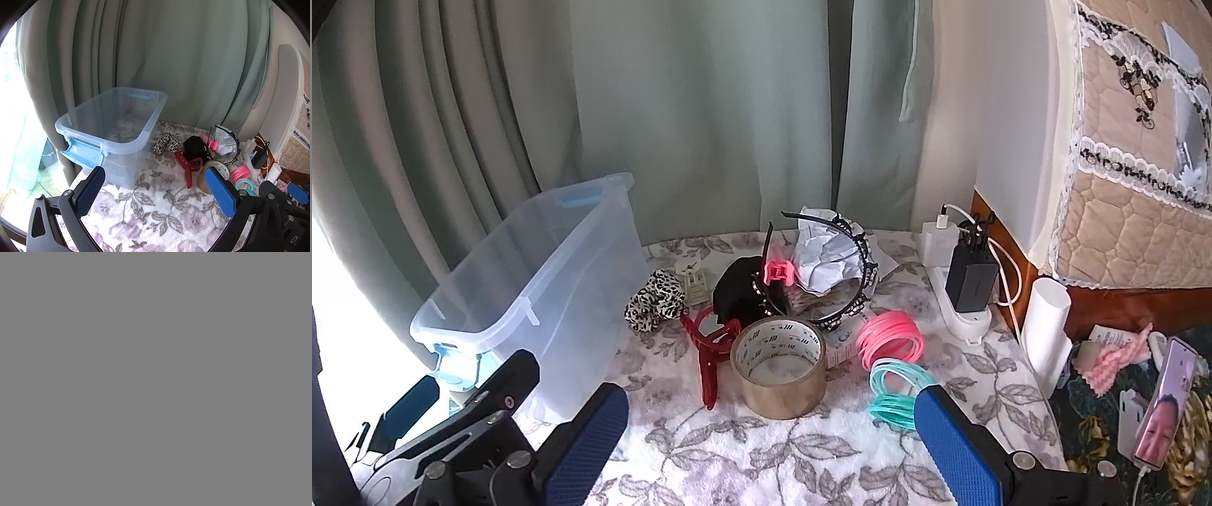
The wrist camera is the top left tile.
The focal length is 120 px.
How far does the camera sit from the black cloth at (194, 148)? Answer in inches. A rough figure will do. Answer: Approximately 14 inches.
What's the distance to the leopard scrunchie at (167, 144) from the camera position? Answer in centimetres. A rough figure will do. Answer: Roughly 37 centimetres.
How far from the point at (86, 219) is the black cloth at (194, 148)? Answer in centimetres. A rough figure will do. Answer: I get 36 centimetres.
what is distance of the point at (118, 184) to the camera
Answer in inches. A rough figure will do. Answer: Estimated at 10 inches.
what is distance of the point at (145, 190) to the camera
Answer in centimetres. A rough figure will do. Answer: Around 27 centimetres.
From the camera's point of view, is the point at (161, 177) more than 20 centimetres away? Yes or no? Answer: yes
